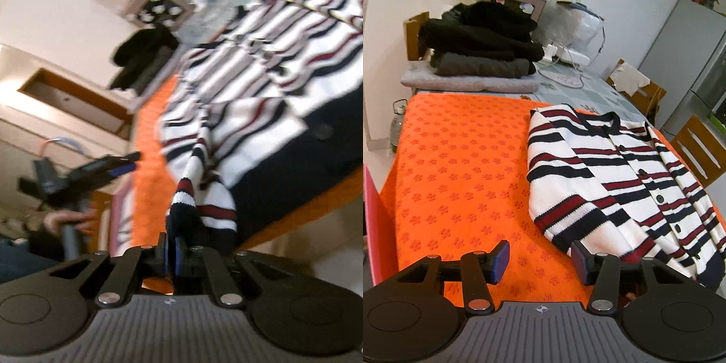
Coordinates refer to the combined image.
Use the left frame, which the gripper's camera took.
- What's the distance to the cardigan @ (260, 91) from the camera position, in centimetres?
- approximately 27 centimetres
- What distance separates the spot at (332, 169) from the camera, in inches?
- approximately 6 inches
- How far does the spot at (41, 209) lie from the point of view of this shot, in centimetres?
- approximately 367 centimetres
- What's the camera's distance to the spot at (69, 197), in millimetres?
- approximately 322 millimetres
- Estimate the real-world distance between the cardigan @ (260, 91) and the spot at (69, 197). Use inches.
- approximately 14 inches
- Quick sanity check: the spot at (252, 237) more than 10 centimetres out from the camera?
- yes
